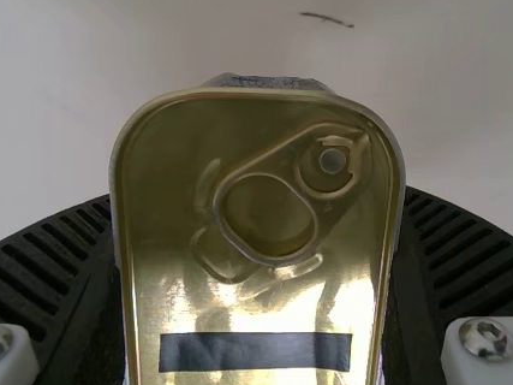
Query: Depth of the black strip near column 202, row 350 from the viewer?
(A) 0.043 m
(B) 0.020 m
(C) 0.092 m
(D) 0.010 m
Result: (C)
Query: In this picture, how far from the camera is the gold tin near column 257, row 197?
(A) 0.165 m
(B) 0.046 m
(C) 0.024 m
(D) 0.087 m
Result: (D)
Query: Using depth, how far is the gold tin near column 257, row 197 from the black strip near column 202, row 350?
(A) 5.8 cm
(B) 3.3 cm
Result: (B)
